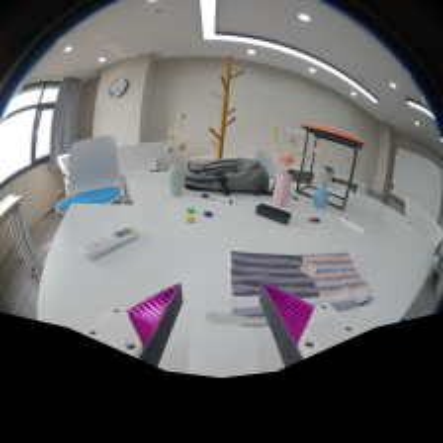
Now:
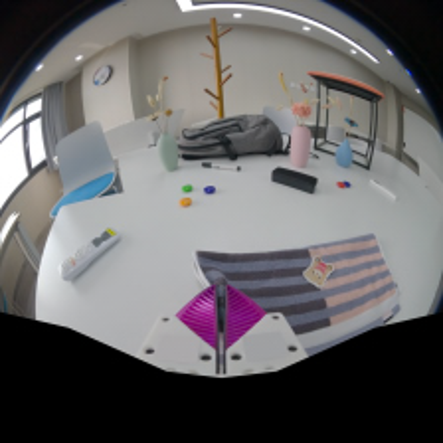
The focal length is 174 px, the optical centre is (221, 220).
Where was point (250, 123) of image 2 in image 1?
[244, 166]
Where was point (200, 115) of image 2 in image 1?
[199, 150]
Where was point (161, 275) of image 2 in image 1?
[173, 262]
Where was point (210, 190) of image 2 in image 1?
[209, 214]
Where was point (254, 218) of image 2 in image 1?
[239, 236]
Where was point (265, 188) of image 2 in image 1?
[250, 218]
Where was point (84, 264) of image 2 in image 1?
[106, 247]
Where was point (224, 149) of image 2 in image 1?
[221, 185]
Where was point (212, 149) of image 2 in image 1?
[211, 184]
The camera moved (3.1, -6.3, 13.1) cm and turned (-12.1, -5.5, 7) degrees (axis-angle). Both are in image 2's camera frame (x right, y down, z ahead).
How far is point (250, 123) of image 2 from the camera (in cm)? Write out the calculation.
In image 1: (244, 166)
Lens distortion: too large to triangulate
Depth by eye ≈ 64.2 cm
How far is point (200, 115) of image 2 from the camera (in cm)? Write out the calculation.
In image 1: (199, 150)
Lens distortion: too large to triangulate
Depth by eye ≈ 227.6 cm
